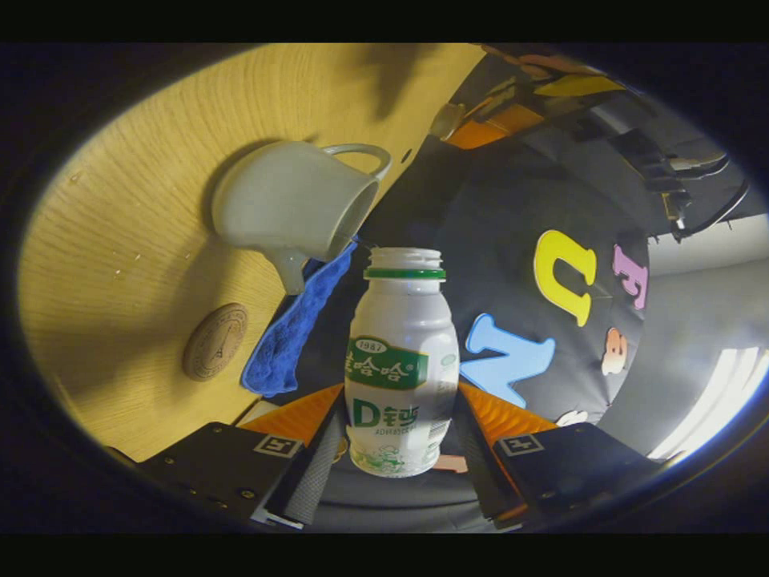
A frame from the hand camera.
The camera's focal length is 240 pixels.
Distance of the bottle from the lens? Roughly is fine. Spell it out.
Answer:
Ten centimetres
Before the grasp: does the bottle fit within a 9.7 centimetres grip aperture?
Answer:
Yes
